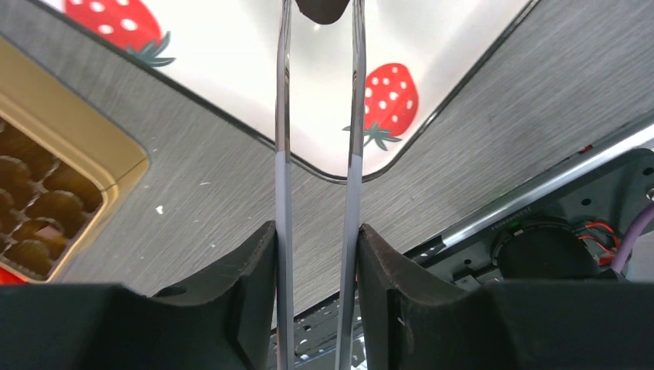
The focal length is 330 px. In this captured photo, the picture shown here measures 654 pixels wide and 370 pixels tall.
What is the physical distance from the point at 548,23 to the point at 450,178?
0.12m

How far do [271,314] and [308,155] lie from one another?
6.19 inches

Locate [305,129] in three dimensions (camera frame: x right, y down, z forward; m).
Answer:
(-0.013, -0.045, 0.253)

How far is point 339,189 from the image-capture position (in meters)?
0.29

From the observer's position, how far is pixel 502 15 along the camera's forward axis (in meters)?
0.19

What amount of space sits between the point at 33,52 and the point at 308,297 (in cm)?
32.8

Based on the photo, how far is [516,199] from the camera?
265 millimetres

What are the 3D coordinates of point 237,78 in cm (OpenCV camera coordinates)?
(-6.2, -8.0, 24.1)

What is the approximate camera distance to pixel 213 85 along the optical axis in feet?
0.80

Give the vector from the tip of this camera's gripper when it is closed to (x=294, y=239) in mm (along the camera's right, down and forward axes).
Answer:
(-24, 31, 175)

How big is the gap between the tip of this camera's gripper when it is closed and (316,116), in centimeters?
12.2

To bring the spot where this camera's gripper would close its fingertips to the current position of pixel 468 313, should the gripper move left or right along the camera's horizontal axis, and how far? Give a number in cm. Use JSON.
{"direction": "right", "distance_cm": 2.1}

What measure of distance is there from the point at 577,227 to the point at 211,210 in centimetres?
31.3

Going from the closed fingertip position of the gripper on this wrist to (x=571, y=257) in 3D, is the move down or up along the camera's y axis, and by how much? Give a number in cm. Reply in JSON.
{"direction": "down", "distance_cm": 2.9}

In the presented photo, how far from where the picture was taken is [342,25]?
0.701 ft

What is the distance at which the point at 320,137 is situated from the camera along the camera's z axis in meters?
0.25

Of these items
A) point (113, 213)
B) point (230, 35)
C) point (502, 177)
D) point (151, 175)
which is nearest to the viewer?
point (230, 35)

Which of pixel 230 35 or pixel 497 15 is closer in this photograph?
pixel 497 15

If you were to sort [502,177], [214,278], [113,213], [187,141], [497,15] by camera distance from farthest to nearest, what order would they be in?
[113,213] > [187,141] > [502,177] > [497,15] > [214,278]

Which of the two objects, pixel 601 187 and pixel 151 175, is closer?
pixel 601 187

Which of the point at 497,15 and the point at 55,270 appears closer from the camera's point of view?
the point at 497,15

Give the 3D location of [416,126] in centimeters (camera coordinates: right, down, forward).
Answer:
(6.5, -4.4, 23.0)

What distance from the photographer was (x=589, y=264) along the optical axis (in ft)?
0.74

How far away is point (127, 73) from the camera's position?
25.6 centimetres

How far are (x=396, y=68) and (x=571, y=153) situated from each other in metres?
0.14

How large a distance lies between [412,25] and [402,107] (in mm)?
52

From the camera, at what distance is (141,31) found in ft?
0.76
